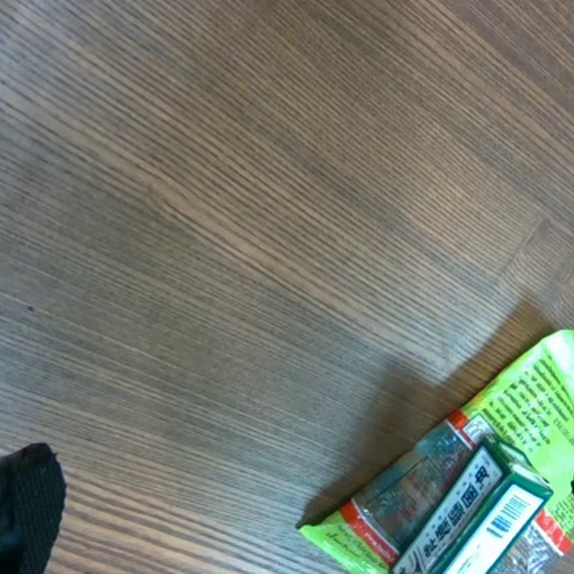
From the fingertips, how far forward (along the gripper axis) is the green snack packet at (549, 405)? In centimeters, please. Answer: 15.2 centimeters from the fingertips.
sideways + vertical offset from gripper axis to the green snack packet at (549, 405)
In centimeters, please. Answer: Go 12.2 centimeters right and 10.7 centimeters down.
